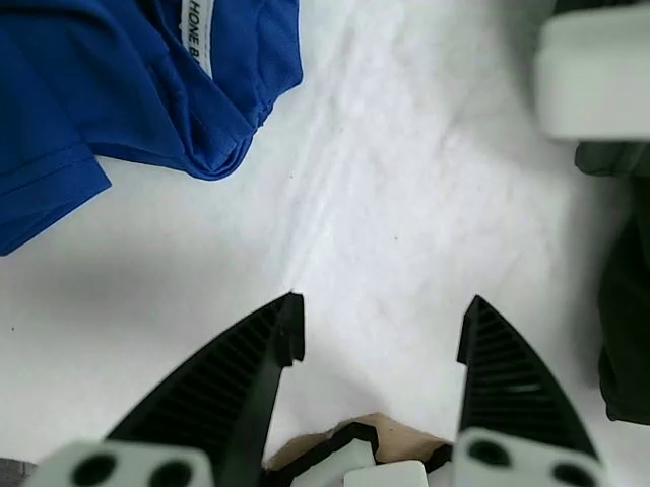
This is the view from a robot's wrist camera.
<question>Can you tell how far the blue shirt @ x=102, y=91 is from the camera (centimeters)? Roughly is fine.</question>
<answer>15 centimeters</answer>
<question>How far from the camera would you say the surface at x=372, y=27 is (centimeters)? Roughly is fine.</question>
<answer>17 centimeters</answer>
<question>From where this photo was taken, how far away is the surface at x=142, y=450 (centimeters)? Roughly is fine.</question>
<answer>7 centimeters</answer>
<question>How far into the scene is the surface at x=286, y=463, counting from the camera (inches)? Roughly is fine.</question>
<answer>10 inches</answer>
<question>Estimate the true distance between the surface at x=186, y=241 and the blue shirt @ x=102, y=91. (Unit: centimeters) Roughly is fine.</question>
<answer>7 centimeters</answer>
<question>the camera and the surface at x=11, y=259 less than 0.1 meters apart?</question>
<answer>No</answer>
